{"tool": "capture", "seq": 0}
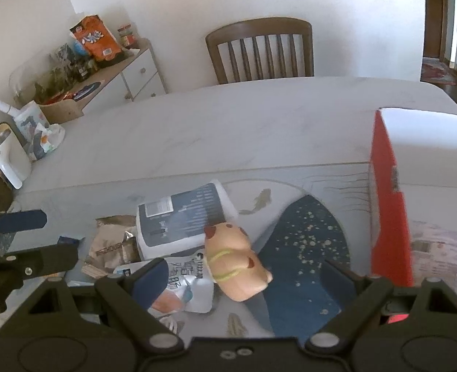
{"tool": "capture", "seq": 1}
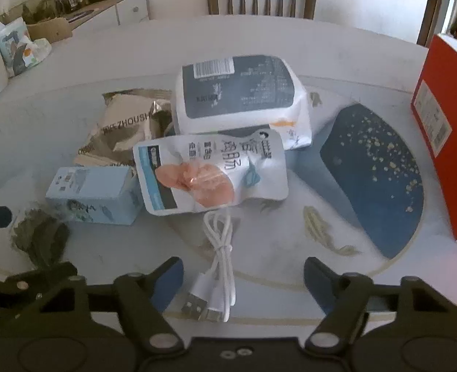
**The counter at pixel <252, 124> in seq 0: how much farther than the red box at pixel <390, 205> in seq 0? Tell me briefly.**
Close to 0.277 m.

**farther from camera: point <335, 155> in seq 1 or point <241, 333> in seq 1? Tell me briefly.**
Point <335, 155> in seq 1 lies farther out.

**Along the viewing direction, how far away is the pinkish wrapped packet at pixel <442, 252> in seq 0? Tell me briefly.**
That's 0.182 m.

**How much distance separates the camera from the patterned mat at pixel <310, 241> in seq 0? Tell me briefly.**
The depth is 0.285 m.

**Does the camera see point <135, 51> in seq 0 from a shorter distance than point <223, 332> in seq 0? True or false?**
False

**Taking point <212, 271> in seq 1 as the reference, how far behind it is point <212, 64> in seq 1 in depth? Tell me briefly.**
By about 0.051 m.

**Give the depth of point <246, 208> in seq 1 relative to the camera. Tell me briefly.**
0.198 m, roughly.

